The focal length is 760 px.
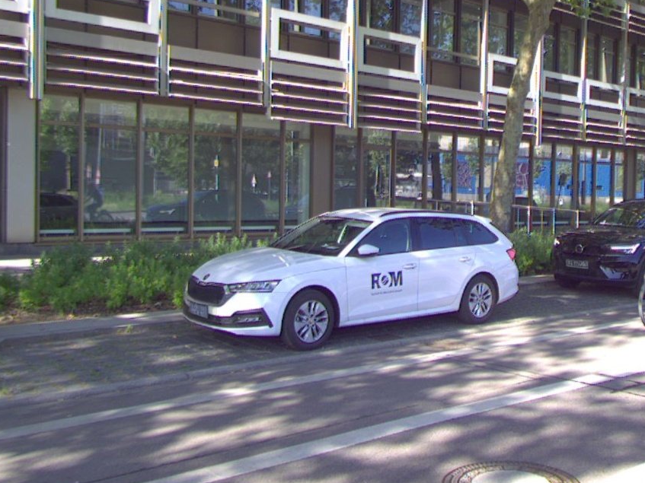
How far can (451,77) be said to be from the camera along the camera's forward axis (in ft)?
73.4

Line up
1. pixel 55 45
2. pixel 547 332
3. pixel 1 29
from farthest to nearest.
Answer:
pixel 55 45, pixel 1 29, pixel 547 332

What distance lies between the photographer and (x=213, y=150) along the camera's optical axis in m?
27.1

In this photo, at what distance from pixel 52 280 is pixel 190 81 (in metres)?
7.47

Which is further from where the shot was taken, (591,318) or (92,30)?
(92,30)

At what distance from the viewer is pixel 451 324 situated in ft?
31.8

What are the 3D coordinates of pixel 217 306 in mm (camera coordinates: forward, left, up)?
(8217, 1092, -656)

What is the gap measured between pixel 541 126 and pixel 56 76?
47.6 ft

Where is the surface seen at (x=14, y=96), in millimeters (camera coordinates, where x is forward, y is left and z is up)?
(15534, 6043, 2769)

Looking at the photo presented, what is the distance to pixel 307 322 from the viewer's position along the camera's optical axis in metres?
8.24

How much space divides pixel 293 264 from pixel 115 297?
280cm

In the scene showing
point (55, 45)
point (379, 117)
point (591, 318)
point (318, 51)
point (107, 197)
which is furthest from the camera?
point (107, 197)

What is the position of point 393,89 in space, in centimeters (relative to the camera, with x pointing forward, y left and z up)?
(2115, -202, 414)

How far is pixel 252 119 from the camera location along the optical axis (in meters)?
19.5

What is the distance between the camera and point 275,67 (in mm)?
17714

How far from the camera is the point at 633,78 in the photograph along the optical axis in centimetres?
2851

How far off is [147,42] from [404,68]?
7076 millimetres

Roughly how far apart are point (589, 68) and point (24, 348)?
25819mm

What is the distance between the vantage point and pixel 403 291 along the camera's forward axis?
29.5 feet

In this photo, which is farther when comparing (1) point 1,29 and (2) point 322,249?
(1) point 1,29

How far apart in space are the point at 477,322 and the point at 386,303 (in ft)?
5.09

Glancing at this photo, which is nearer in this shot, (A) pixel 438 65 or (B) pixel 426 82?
(B) pixel 426 82

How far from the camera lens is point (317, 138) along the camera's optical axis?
19.9m
